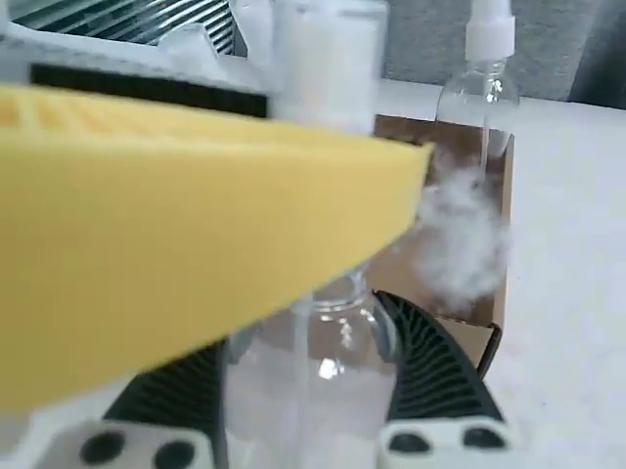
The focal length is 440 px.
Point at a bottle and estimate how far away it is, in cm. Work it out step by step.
Pixel: (479, 98)
Opposite edges: (456, 75), (518, 92)
Size in the image = √((518 − 456)² + (92 − 75)²) = 64 px
Physical size ≈ 3.5 cm
Distance from the camera = focal length × physical size / size in the image = 440 × 3.5 / 64 = 24.1 cm
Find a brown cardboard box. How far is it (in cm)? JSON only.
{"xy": [476, 332], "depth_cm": 17.8}
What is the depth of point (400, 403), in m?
0.085
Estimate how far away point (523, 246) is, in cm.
29.0
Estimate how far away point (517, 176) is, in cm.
34.5
